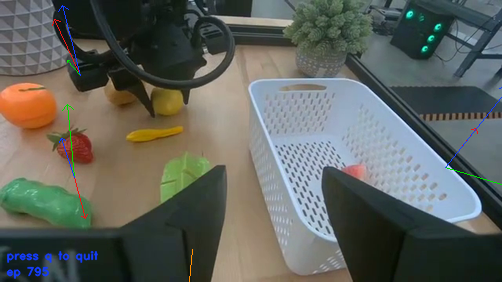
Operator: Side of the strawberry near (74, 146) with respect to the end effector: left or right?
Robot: left
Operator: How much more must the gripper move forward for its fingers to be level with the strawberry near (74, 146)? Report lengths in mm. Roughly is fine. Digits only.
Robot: 154
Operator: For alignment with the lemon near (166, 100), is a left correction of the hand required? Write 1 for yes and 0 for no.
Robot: 1
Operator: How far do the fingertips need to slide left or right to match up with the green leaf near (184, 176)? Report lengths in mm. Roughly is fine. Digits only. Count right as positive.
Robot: -72
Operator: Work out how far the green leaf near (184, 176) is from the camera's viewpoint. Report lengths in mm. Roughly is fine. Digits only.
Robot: 239
